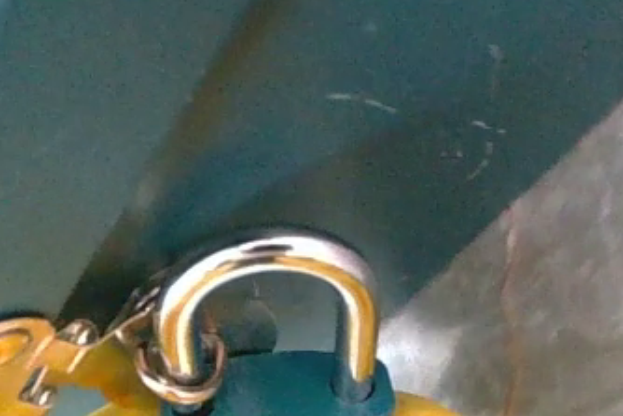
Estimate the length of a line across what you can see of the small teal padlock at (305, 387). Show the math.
True size ≈ 2.7 cm
Opposite edges: (161, 414), (387, 372)
Apparent size = √((387 - 161)² + (414 - 372)²) = 230 px
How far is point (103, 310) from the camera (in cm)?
7.3
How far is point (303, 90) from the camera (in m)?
0.063
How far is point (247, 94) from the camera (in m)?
0.060
